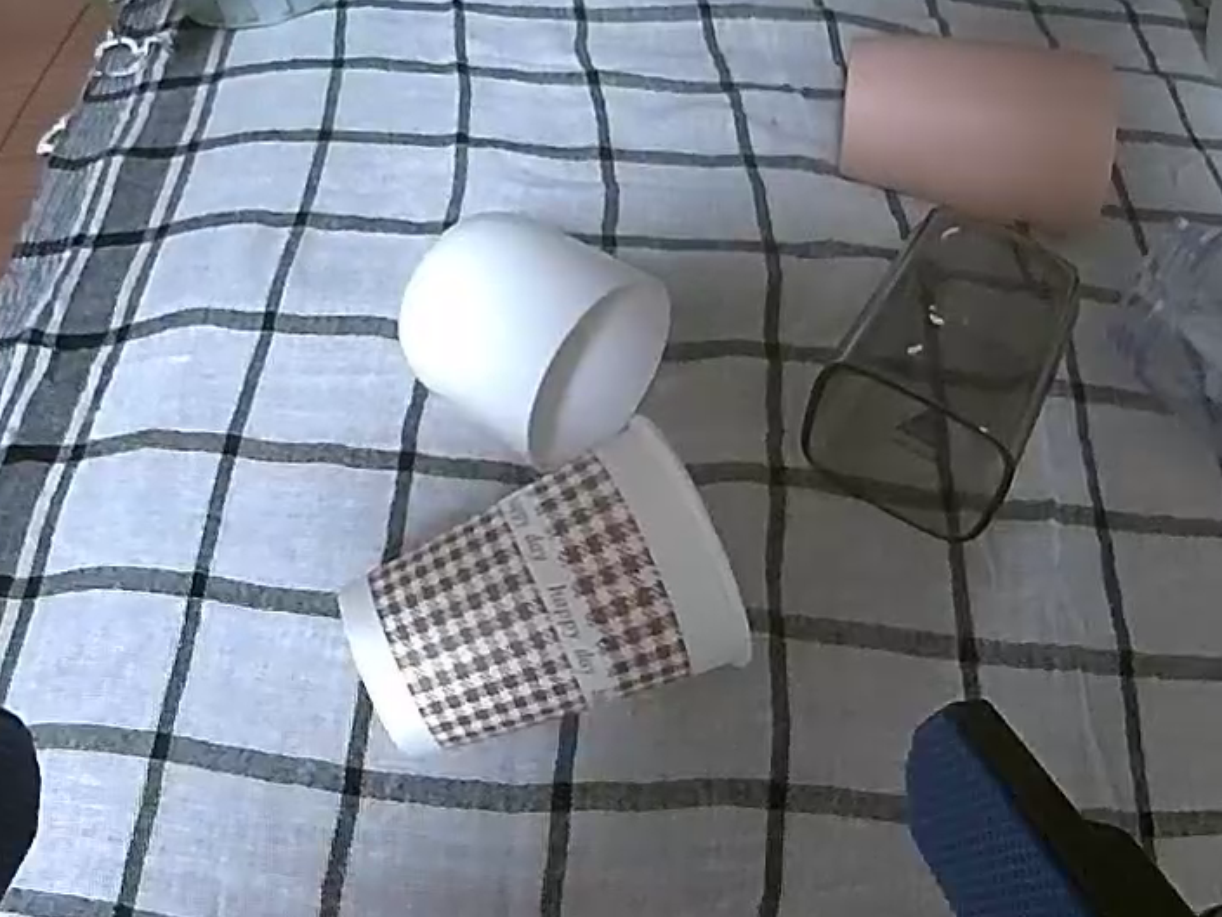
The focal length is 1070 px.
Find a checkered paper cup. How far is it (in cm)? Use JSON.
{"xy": [547, 603], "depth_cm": 25.5}
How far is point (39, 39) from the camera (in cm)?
54.1
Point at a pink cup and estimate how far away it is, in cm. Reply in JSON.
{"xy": [981, 134], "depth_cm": 35.8}
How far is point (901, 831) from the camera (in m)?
0.263
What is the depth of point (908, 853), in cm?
25.9
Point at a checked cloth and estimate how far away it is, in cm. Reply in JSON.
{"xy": [313, 881], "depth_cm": 27.1}
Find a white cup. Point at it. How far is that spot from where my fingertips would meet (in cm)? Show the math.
Where the fingertips would meet: at (469, 684), depth: about 13.1 cm
White cup: at (530, 343), depth: about 29.8 cm
Ahead = object depth - fingertip depth = 29.8 - 13.1 = 16.7 cm
Right of the fingertips: about 1.7 cm
Down from the fingertips: about -5.3 cm
Total distance = sqrt(ahead^2 + right^2 + down^2) = sqrt(16.7^2 + 1.7^2 + (-5.3)^2) = 17.6 cm
